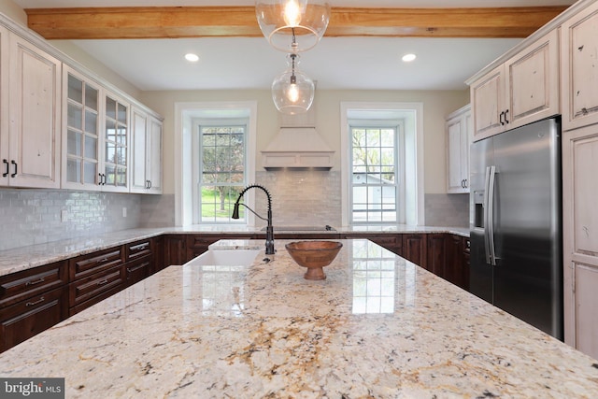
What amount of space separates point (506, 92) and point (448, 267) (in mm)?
2021

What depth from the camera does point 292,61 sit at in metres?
1.93

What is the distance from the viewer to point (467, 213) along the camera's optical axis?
13.8 ft

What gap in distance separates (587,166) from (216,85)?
3805mm

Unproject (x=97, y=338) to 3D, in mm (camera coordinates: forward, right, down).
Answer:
(693, -459, 318)

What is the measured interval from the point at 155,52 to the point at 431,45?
2794mm

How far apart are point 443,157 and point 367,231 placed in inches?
65.2

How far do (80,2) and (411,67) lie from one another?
127 inches

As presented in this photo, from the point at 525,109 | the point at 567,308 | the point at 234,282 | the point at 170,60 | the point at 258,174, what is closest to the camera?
the point at 234,282

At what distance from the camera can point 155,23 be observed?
97.3 inches

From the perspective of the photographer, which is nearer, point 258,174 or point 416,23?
point 416,23

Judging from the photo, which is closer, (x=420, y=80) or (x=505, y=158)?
(x=505, y=158)

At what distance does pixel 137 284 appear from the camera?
1.17m

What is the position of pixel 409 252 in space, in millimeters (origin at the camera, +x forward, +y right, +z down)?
(3621, 1320, 635)

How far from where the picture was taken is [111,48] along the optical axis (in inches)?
120

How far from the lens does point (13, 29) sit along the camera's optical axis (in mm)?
1938

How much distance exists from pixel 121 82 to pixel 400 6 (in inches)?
130

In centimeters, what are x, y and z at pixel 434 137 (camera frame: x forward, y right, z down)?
(421, 187, -86)

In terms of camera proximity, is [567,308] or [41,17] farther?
[41,17]

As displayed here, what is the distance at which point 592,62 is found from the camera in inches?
67.7

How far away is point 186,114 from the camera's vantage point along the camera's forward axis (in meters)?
4.29

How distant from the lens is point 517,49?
232 cm

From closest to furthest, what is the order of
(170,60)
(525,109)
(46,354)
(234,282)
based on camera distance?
(46,354), (234,282), (525,109), (170,60)
